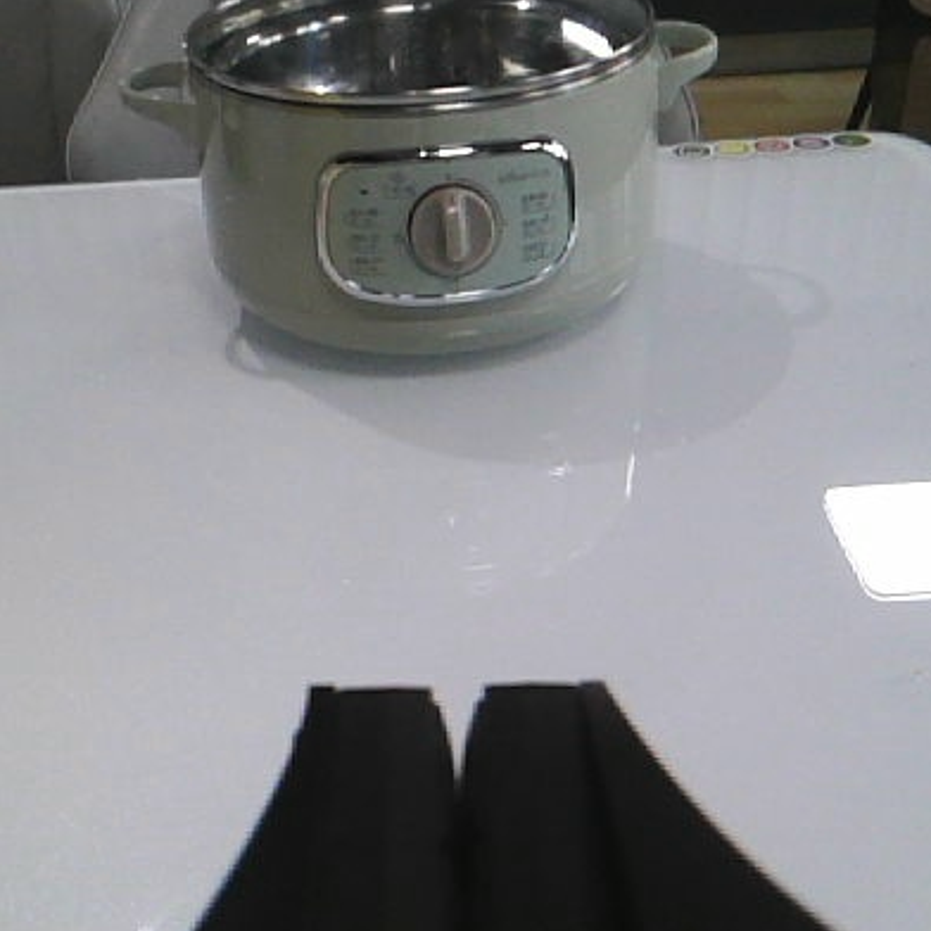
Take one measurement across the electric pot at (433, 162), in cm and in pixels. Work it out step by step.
Actual span ~ 25.0 cm
Edges: (183, 49), (646, 235)
Span in pixels = sqrt((646 - 183)**2 + (235 - 49)**2) = 499 px
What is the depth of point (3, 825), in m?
0.38
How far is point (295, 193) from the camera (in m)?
0.54
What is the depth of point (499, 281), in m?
0.55
